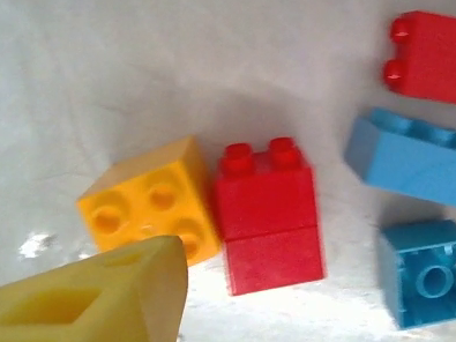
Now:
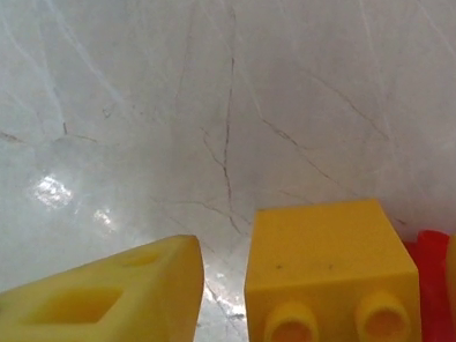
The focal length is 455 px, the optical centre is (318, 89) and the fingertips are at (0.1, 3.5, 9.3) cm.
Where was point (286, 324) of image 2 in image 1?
[104, 214]
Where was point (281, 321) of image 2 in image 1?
[98, 213]
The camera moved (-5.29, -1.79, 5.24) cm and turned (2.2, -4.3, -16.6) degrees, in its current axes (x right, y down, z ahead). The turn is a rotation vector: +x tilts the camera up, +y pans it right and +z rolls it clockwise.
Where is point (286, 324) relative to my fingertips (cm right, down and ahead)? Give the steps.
In image 1: (104, 214)
Lens distortion: small
Corrected for the turn = (104, 214) rotated by (-2.2, 4.3, 16.6) degrees = (114, 168)
Shift in x = 114 - 286 = -172 px
Pixels from centre = 114 - 318 = -204 px
Depth = (focal length · move right - pixels from centre · move ahead) / shift = (455 · (-5.29) - (-204) · 5.24) / (-172) = (-2406.95 - (-1068.96)) / (-172) = -1337.99 / (-172) = 7.8 cm
Right of the camera = (x - centre x) · depth / focal length = (286 - 318) · 7.8 / 455 = -0.5 cm
Down from the camera = (y - centre y) · depth / focal length = (324 - 89) · 7.8 / 455 = 4.0 cm
From the fingertips = (right, down, depth) - fingertips = (-0.5, 4.0, 7.8) - (0.1, 3.5, 9.3) = (-0.6, 0.5, -1.5) cm
Between the fingers? yes
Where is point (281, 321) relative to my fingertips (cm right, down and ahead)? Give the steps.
In image 1: (98, 213)
Lens distortion: small
Corrected for the turn = (98, 213) rotated by (-2.2, 4.3, 16.6) degrees = (109, 165)
Shift in x = 109 - 281 = -172 px
Pixels from centre = 109 - 318 = -209 px
Depth = (focal length · move right - pixels from centre · move ahead) / shift = (455 · (-5.29) - (-209) · 5.24) / (-172) = (-2406.95 - (-1095.16)) / (-172) = -1311.79 / (-172) = 7.6 cm
Right of the camera = (x - centre x) · depth / focal length = (281 - 318) · 7.6 / 455 = -0.6 cm
Down from the camera = (y - centre y) · depth / focal length = (321 - 89) · 7.6 / 455 = 3.9 cm
From the fingertips = (right, down, depth) - fingertips = (-0.6, 3.9, 7.6) - (0.1, 3.5, 9.3) = (-0.7, 0.4, -1.7) cm
Between the fingers? yes
